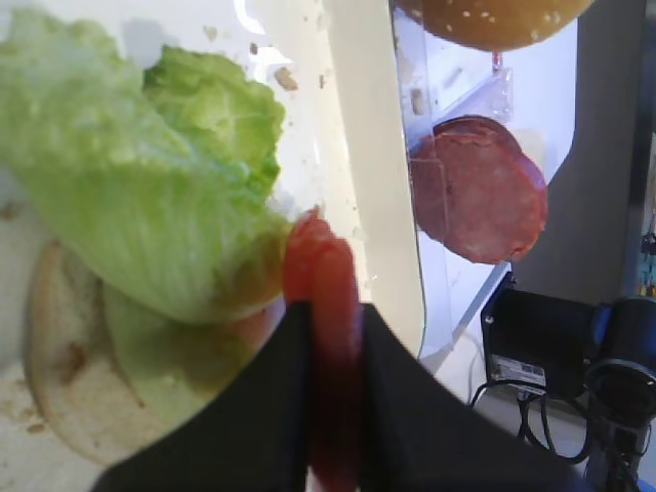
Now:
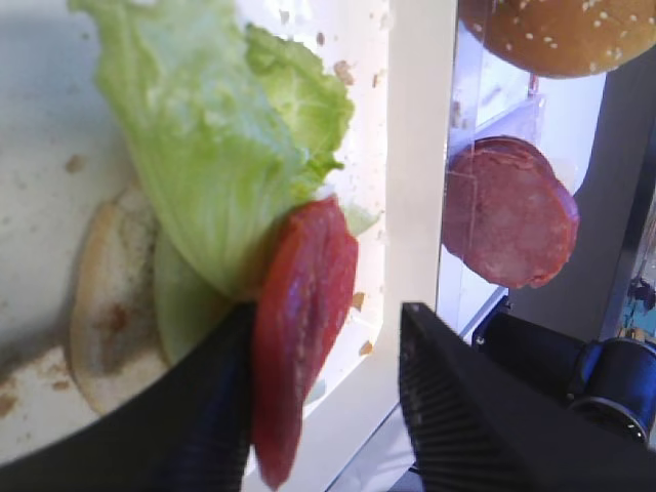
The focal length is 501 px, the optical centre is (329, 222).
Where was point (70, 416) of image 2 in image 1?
[50, 457]
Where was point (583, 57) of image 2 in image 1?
[524, 26]
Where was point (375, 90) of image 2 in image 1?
[323, 91]
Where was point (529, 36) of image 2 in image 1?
[466, 14]
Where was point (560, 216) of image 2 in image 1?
[526, 187]
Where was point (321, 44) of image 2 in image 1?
[255, 54]
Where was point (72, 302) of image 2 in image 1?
[29, 347]
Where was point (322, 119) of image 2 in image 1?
[257, 128]
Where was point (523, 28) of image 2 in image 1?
[458, 7]
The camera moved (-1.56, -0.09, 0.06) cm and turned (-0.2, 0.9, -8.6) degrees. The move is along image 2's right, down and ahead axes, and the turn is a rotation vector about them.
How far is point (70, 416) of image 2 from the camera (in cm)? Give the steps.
In image 1: (50, 457)
Lens distortion: small
Without the rotation = (50, 457) rotated by (0.2, -0.9, 8.6) degrees = (8, 412)
Disparity in x = 8 - 70 = -62 px
Pixels from centre = 8 - 329 = -321 px
Depth = (focal length * move right - pixels from centre * move ahead) / disparity = (501 * (-1.56) - (-321) * 0.06) / (-62) = (-781.56 - (-19.26)) / (-62) = -762.3 / (-62) = 12.3 cm
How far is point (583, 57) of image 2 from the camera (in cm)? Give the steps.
In image 1: (524, 26)
Lens distortion: small
Without the rotation = (524, 26) rotated by (0.2, -0.9, 8.6) degrees = (542, 56)
Disparity in x = 542 - 583 = -41 px
Pixels from centre = 542 - 329 = 213 px
Depth = (focal length * move right - pixels from centre * move ahead) / disparity = (501 * (-1.56) - 213 * 0.06) / (-41) = (-781.56 - 12.78) / (-41) = -794.34 / (-41) = 19.4 cm
